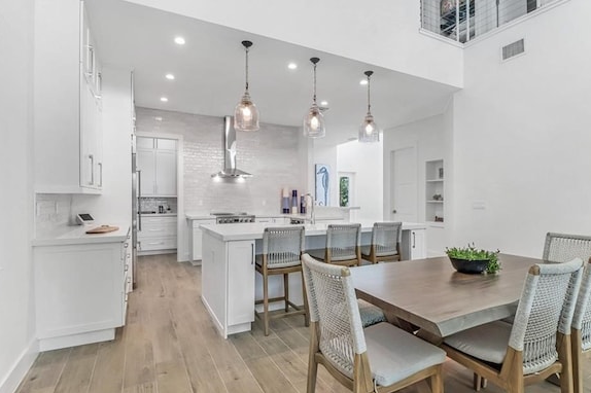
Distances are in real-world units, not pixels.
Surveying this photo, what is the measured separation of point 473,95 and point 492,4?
1.73 meters

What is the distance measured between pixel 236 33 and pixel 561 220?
162 inches

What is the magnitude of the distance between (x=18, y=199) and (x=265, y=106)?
13.7ft

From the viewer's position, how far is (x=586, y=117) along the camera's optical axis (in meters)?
3.30

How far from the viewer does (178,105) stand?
5767 mm

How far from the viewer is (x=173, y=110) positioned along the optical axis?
20.1 ft

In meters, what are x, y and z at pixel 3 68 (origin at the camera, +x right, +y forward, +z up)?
(-1.72, 1.96, 0.76)

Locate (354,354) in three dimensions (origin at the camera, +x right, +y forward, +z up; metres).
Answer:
(0.24, 1.27, -0.65)

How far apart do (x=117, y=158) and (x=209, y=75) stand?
159 centimetres

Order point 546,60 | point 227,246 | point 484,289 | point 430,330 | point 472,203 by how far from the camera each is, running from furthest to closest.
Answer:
point 472,203 → point 546,60 → point 227,246 → point 484,289 → point 430,330

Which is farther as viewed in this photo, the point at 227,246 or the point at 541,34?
the point at 541,34

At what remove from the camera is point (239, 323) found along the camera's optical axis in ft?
8.96

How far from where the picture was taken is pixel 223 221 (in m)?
5.71

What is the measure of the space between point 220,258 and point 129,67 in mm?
2824

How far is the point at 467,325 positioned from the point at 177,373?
1880 mm

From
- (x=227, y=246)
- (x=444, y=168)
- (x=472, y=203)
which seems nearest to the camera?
(x=227, y=246)

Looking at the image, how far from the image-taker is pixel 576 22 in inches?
134

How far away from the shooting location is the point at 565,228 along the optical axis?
11.3 ft

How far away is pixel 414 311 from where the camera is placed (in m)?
1.28

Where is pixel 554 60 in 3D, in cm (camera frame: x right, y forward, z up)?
(302, 358, 159)

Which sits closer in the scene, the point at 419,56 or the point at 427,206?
the point at 419,56

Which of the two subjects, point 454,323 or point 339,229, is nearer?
point 454,323

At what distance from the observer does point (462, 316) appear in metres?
1.23
